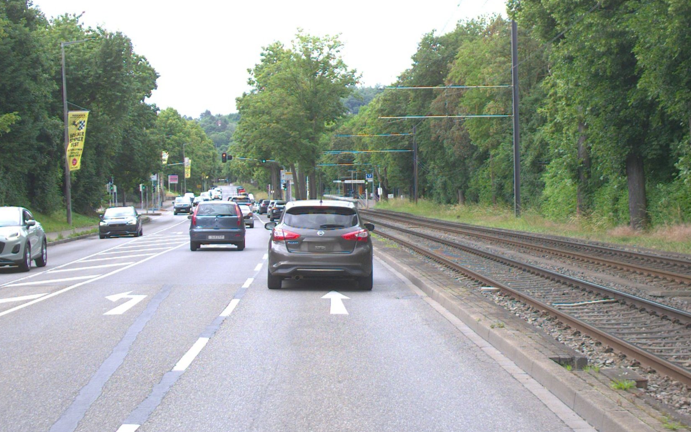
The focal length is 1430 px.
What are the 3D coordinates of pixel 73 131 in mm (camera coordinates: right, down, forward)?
(-14129, -4362, 74134)

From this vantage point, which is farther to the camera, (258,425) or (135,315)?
(135,315)

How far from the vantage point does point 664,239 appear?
42.2m

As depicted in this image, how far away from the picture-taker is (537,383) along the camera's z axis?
467 inches

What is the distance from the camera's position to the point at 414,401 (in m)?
10.7

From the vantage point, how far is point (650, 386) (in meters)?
11.4

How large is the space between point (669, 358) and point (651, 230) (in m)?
34.2

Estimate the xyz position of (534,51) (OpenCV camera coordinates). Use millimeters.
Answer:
(10509, -9132, 79543)

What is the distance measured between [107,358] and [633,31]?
36155 mm

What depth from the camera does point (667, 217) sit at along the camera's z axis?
159 feet

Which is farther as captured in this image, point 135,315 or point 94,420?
point 135,315

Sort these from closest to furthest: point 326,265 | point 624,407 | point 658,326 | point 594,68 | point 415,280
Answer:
1. point 624,407
2. point 658,326
3. point 326,265
4. point 415,280
5. point 594,68

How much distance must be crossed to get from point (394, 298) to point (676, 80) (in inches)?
854

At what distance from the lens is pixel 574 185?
64742mm

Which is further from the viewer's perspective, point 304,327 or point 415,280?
point 415,280

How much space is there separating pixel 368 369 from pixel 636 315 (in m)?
8.32

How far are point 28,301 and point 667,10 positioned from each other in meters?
24.6

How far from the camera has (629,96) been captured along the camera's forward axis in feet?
157

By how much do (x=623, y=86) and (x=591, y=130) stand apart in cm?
912

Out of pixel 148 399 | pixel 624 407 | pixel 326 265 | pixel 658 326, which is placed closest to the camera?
pixel 624 407

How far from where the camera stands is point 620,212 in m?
54.2

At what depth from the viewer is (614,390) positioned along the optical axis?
10384 mm

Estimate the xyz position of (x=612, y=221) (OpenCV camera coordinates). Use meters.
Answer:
(10.22, 0.22, 54.73)
